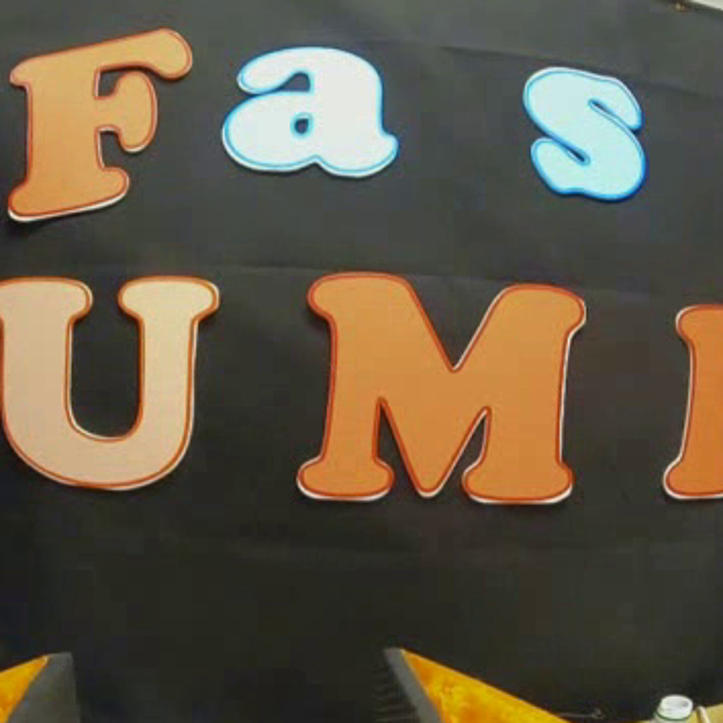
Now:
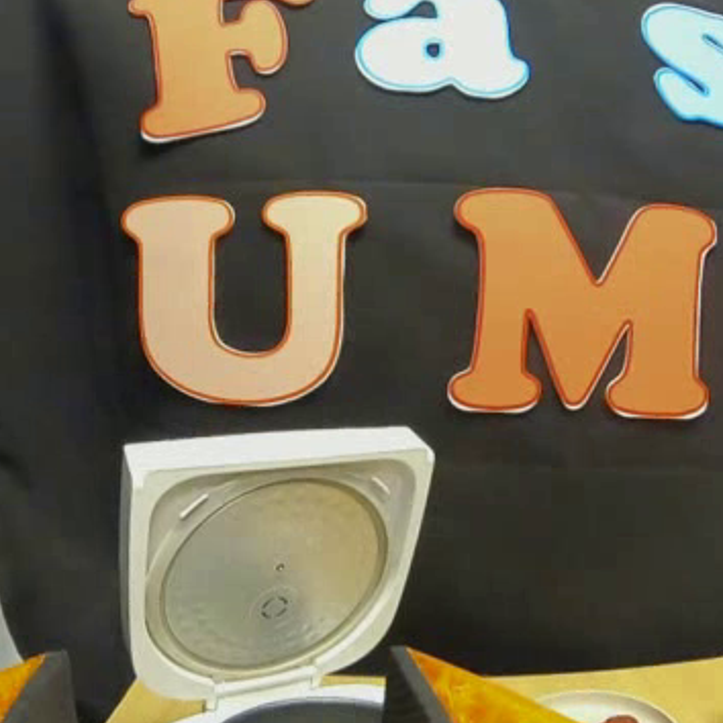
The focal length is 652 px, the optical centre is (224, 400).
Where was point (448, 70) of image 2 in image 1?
[314, 147]
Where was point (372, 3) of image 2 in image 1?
[246, 75]
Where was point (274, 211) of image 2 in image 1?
[130, 296]
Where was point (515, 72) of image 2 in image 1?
[384, 148]
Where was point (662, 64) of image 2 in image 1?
[542, 134]
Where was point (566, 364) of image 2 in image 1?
[420, 451]
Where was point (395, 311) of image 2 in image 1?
[246, 398]
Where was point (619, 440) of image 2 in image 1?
[478, 525]
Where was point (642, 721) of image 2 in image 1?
out of view
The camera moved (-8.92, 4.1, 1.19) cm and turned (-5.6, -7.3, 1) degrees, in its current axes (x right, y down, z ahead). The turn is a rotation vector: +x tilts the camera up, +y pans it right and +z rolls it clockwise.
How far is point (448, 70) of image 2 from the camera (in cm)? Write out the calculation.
Match in image 1: (314, 147)
Lens distortion: too large to triangulate
Depth by eye ≈ 75.6 cm
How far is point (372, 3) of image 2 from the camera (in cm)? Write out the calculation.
Match in image 1: (246, 75)
Lens distortion: too large to triangulate
Depth by eye ≈ 76.7 cm
